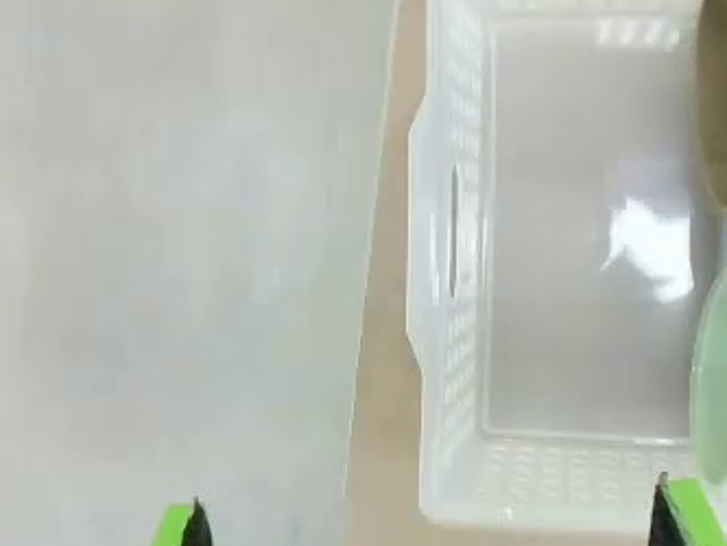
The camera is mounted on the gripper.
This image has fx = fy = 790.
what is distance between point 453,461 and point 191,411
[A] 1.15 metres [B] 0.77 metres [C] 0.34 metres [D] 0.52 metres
A
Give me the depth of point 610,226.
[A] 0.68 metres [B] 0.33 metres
B
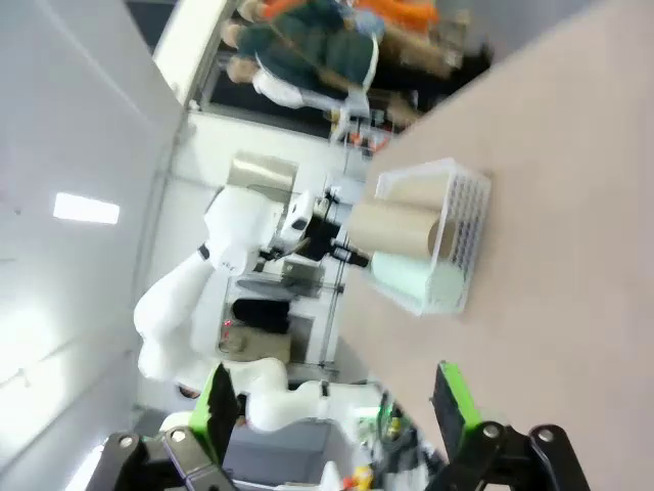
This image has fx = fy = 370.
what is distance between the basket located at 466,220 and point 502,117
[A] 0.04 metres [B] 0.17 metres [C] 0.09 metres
B
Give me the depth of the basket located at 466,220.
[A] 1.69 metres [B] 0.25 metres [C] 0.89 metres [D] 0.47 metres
D
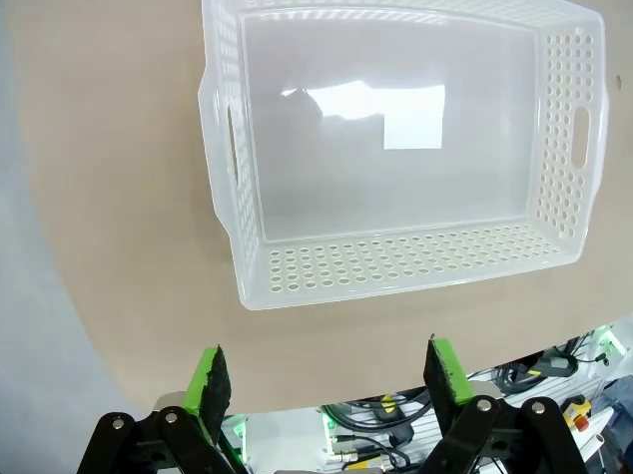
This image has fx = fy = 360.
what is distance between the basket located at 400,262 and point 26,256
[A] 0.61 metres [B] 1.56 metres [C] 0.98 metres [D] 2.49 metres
B
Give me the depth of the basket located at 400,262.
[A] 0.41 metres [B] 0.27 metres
B
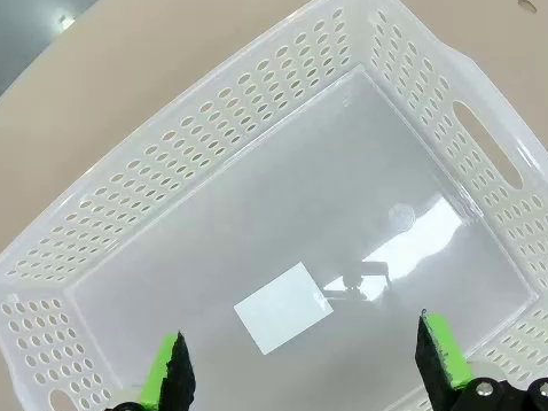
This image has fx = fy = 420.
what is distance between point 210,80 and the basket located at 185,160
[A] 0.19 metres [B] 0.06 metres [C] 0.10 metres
B
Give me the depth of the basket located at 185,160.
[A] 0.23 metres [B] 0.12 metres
A
